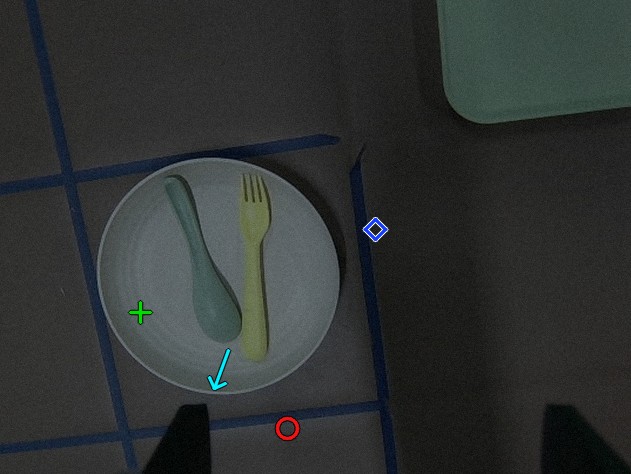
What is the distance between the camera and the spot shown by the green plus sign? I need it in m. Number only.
0.494
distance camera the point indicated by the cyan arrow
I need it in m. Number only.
0.504
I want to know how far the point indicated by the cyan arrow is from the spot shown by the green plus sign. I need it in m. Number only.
0.097
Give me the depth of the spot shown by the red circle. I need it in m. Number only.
0.521
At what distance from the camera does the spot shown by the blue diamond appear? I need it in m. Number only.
0.481
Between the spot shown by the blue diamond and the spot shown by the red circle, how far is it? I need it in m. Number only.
0.208
